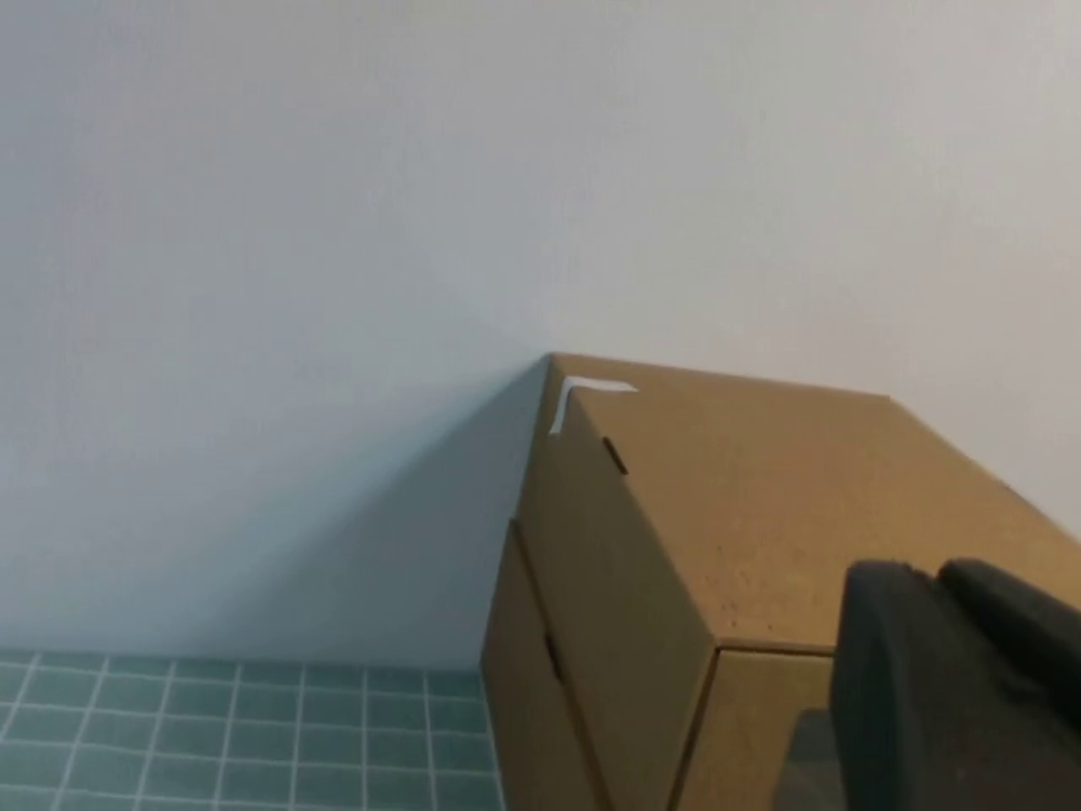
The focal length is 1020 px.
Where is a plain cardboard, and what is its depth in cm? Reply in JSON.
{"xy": [700, 507], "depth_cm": 55.2}
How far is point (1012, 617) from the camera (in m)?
0.100
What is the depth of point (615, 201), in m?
0.686
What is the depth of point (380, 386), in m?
0.712
